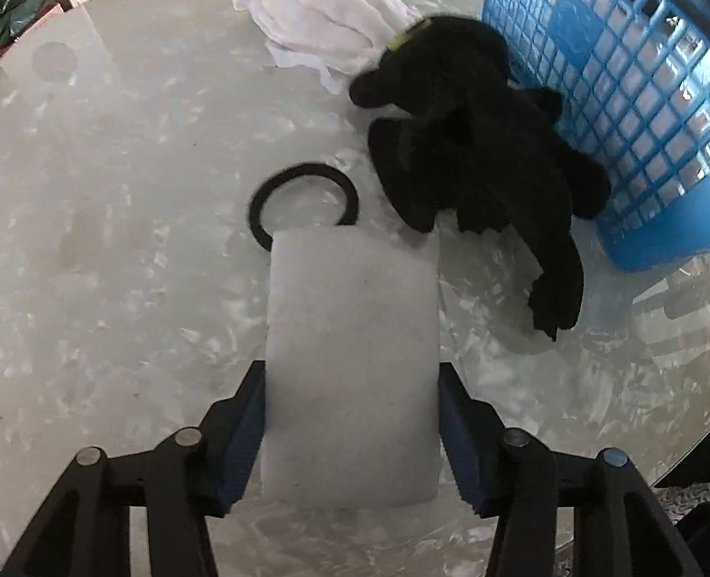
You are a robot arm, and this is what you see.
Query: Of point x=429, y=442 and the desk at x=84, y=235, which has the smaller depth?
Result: Point x=429, y=442
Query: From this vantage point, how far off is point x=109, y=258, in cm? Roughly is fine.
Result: 13 centimetres
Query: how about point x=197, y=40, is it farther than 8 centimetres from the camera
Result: Yes
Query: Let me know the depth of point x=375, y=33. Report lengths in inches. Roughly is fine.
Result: 6 inches
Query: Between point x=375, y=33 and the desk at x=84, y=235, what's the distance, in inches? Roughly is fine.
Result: 7 inches
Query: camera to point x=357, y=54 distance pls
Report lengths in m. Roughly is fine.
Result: 0.17 metres
